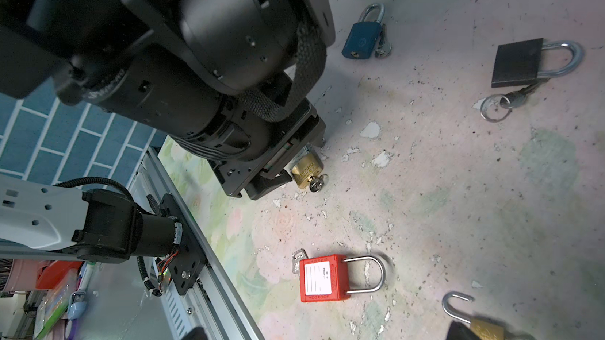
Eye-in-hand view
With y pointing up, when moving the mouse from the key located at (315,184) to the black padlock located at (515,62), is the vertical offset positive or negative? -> positive
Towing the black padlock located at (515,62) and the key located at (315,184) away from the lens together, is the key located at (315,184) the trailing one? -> no
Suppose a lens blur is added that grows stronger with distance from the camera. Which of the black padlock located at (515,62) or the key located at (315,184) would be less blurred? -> the black padlock
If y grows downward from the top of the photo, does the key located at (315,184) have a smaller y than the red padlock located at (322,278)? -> yes
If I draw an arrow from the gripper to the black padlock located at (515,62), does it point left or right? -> right
